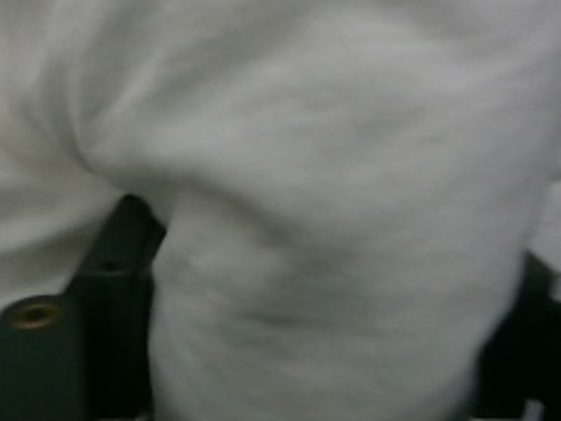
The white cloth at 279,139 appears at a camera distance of seven centimetres.
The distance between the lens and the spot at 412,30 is seven centimetres.
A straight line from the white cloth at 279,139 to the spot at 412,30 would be two centimetres long.
